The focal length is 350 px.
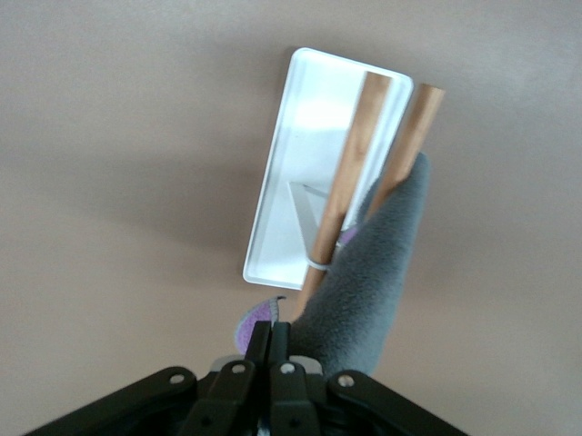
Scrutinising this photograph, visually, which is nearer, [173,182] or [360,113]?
[360,113]

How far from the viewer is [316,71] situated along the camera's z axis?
0.293 m

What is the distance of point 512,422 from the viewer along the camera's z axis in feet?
1.889

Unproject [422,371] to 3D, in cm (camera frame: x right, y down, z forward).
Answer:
(18.2, 21.2, 49.7)

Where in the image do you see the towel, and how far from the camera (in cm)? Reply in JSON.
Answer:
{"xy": [368, 272], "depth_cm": 18.1}

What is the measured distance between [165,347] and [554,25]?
517 millimetres

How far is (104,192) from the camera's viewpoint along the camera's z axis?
1.095 feet

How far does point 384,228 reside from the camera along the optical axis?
0.679 ft

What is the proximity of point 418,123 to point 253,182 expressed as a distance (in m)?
0.170

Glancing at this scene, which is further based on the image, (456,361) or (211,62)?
(456,361)

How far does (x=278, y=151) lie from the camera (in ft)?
1.062

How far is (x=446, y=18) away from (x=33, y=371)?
0.594 m

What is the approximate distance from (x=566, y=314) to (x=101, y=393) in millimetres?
630

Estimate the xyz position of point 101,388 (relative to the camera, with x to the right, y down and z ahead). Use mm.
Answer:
(-255, 221, 463)

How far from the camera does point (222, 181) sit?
0.338 metres

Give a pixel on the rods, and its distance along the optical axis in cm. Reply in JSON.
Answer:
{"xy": [350, 163], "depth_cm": 20.2}

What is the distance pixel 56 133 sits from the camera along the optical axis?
0.305m

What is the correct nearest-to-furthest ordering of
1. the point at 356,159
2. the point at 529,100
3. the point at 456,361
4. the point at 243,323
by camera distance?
the point at 243,323 < the point at 356,159 < the point at 529,100 < the point at 456,361

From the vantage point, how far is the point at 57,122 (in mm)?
300
